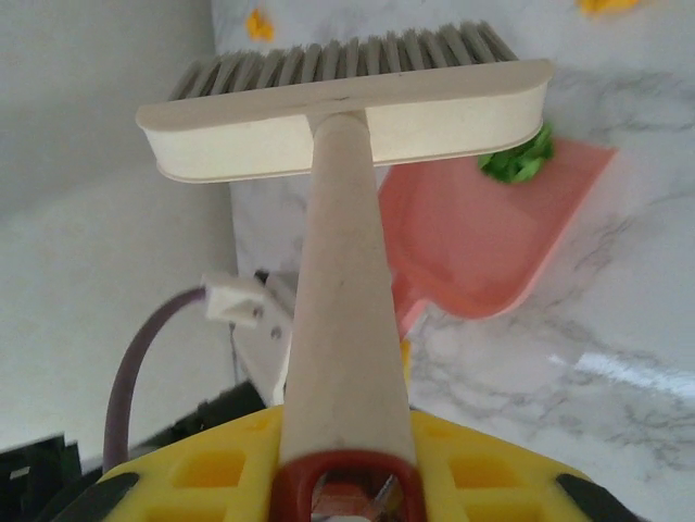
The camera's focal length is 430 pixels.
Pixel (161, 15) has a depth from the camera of 0.671 m.
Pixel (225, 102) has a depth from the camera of 0.157 m.
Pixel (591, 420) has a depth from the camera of 0.264 m.
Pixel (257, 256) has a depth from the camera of 0.649 m.
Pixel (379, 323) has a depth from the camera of 0.088 m.
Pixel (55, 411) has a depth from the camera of 0.631 m.
